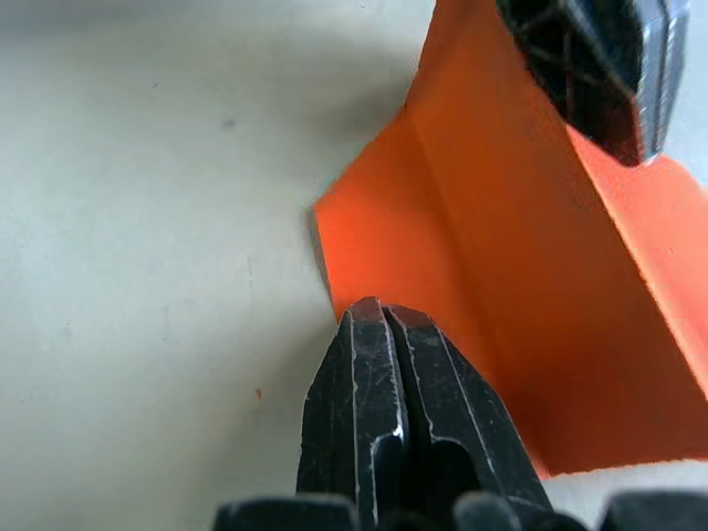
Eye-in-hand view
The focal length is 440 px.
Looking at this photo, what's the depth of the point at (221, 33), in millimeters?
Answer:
approximately 144 mm
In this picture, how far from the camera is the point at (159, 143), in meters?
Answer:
approximately 0.126 m
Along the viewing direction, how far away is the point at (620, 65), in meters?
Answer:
approximately 0.080 m
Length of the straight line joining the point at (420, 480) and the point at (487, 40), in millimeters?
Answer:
approximately 88 mm
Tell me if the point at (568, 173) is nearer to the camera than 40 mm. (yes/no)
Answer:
no
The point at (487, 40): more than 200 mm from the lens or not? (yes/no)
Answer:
no
